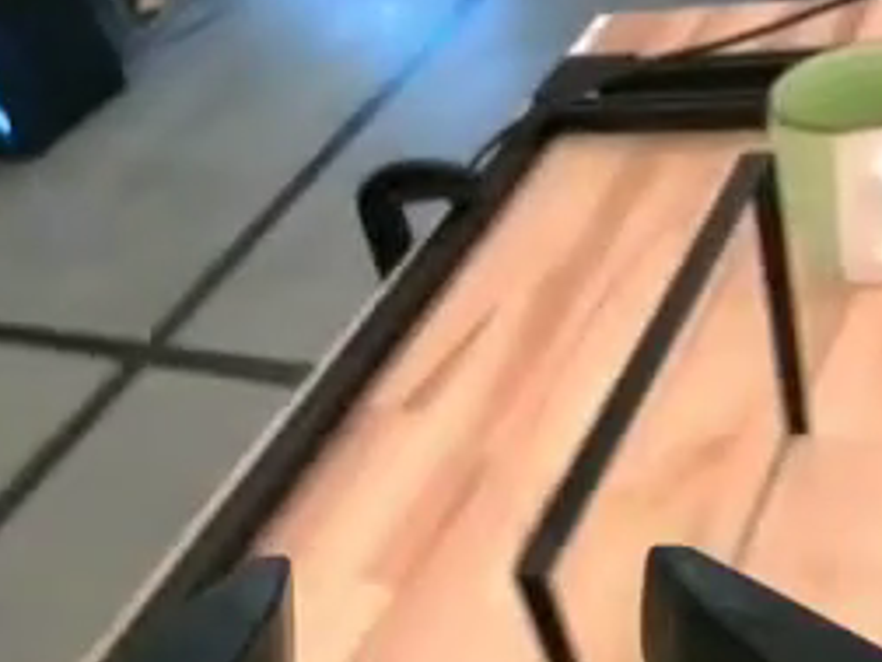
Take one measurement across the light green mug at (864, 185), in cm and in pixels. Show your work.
Physical size ≈ 11.8 cm
Endpoints: (864, 47), (864, 281)
Size in pixels = 281 − 47 = 234 px
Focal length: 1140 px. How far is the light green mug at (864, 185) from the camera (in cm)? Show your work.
Depth = focal length × physical size / size in pixels = 1140 × 11.8 / 234 = 57.5 cm
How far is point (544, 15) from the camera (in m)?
3.157
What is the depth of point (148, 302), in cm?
263.1
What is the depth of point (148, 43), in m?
4.029
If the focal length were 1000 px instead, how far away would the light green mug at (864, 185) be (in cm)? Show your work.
Depth = focal length × physical size / size in pixels = 1000 × 11.8 / 234 = 50.4 cm
